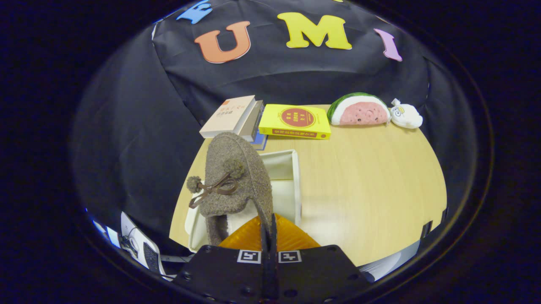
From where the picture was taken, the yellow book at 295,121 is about 0.49m away.
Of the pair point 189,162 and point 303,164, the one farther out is point 189,162.
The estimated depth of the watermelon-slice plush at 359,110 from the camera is 0.44m.
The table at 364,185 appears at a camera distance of 0.33m.
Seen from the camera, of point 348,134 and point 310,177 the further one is point 348,134.
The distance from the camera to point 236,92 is 0.73m.
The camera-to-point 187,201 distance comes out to 0.37m.
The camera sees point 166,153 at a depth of 0.70m.
